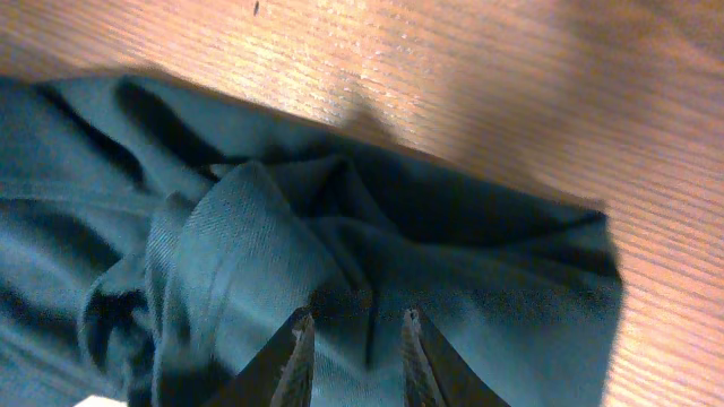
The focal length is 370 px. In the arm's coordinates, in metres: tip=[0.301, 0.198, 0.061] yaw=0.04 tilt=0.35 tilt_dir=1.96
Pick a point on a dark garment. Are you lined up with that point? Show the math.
Dark garment: at (199, 216)
Spot straight below the gripper: (368, 299)
Offset right in the picture ≈ -0.056 m
Offset up in the picture ≈ 0.027 m
Picture right, in the arm's axes = (cos(yaw), sin(yaw)) = (cos(0.04), sin(0.04)) = (0.999, 0.040)
Picture up, in the arm's axes = (-sin(yaw), cos(yaw)) = (-0.040, 0.999)
Move = offset right × picture right + offset up × picture up = -0.056 × (0.999, 0.040) + 0.027 × (-0.040, 0.999) = (-0.057, 0.025) m
Target = tip + move = (0.301, 0.198) + (-0.057, 0.025) = (0.244, 0.223) m
Length of the move = √((-0.057)² + 0.025²) = 0.062 m
Lined up (within 0.02 m)? 0.062 ≥ 0.02, so no
